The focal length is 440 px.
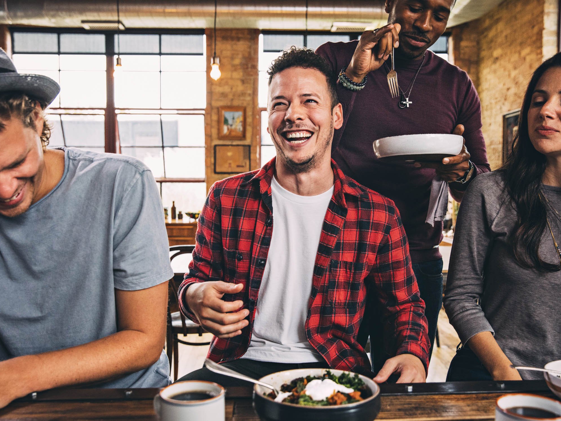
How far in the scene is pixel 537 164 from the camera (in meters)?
1.50

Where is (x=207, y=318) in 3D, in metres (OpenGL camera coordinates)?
(-0.20, -0.30, -1.24)

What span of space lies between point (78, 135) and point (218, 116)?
99.5 inches

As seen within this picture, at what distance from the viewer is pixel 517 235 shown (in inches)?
55.8

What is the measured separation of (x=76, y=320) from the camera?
3.89 ft

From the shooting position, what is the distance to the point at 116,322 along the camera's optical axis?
121 cm

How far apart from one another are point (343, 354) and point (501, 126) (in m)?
5.95

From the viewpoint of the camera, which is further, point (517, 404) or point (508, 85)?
point (508, 85)

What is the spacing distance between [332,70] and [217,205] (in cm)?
77

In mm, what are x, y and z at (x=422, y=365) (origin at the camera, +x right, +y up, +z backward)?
(423, -461, -1312)

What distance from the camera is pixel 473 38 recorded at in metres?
7.15

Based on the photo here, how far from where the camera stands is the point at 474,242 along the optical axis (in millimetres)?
1501

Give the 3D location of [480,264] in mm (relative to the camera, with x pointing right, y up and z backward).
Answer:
(688, -186, -1512)

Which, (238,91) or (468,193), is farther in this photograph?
(238,91)

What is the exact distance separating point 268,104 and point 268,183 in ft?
1.01

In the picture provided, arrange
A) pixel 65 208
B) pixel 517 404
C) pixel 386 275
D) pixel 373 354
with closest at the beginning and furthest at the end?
pixel 517 404 → pixel 65 208 → pixel 386 275 → pixel 373 354

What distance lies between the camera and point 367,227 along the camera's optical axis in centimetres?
155

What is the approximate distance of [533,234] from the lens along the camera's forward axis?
140 centimetres

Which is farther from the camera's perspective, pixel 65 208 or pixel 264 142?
pixel 264 142

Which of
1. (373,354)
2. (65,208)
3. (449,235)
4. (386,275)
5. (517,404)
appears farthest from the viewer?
(449,235)

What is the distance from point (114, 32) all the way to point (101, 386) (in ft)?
24.6

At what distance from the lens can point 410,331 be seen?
141cm

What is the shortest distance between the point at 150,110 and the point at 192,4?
206 cm
